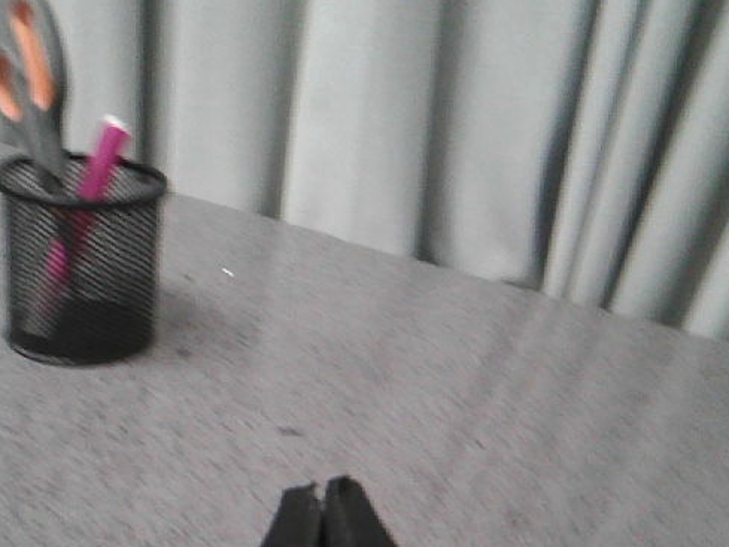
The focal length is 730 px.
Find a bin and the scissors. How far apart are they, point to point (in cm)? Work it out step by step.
Bin: at (81, 260), depth: about 38.6 cm
Scissors: at (29, 81), depth: about 38.3 cm
Difference in the image plane: about 9.6 cm
Depth difference = 38.6 - 38.3 = 0.3 cm
Straight-line distance = sqrt(difference in the image plane^2 + depth difference^2) = sqrt(9.6^2 + 0.3^2) = 9.6 cm
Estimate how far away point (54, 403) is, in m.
0.36
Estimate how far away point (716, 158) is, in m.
0.56
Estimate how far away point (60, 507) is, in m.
0.30
